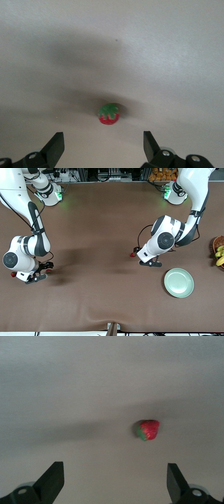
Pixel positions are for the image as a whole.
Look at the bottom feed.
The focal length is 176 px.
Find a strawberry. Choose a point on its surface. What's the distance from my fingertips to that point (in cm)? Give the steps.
Where the fingertips would meet: at (115, 472), depth: about 16.4 cm
Strawberry: at (148, 430), depth: about 26.4 cm
Forward = object depth - fingertip depth = 26.4 - 16.4 = 10.0 cm
Right of the fingertips: about 4.3 cm
Down from the fingertips: about -2.7 cm
Total distance = sqrt(forward^2 + right^2 + down^2) = sqrt(10.0^2 + 4.3^2 + (-2.7)^2) = 11.2 cm
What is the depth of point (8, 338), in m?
0.23
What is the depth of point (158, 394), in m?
0.27
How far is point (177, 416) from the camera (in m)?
0.29
